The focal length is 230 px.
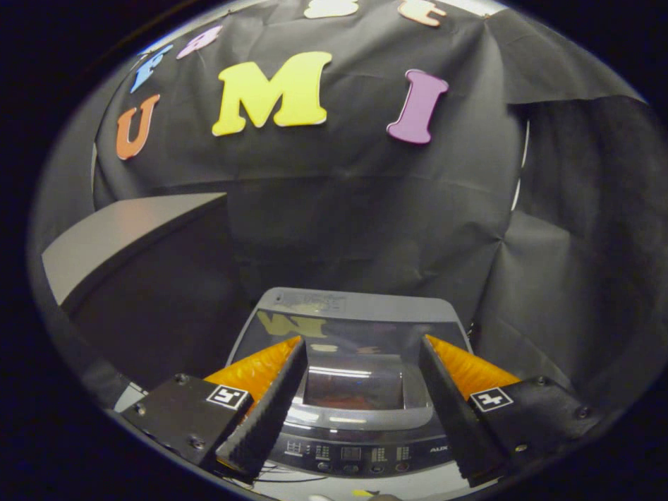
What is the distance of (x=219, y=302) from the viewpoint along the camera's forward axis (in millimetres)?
328

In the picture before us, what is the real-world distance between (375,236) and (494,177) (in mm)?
448

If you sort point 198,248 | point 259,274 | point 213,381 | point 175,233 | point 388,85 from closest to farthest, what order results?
point 213,381 < point 175,233 < point 198,248 < point 388,85 < point 259,274

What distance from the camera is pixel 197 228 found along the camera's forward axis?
10.51 inches

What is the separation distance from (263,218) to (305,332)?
1.615ft

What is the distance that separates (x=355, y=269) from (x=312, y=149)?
498 mm

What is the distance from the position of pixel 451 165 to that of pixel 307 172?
434 millimetres

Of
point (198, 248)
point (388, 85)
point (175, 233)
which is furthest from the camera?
point (388, 85)

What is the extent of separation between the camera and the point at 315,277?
85.2cm

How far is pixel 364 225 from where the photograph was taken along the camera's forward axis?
73.5 cm

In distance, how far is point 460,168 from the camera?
567 mm

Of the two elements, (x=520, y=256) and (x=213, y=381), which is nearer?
(x=213, y=381)

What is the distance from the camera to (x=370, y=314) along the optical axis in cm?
34.5

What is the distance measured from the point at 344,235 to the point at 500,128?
65.5 cm

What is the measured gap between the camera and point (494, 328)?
1.844 feet

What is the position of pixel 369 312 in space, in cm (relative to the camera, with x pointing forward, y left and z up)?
(34.8, -5.4, -11.3)

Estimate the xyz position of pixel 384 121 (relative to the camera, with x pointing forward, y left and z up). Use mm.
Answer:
(544, -127, 428)

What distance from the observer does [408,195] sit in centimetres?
67.2

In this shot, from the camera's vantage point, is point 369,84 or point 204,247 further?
point 369,84

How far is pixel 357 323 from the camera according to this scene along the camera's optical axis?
34.3cm

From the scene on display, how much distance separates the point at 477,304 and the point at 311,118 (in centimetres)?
87.3

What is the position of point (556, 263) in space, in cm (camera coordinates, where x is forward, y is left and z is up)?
(36.1, -55.5, -3.7)

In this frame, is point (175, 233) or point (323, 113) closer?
point (175, 233)
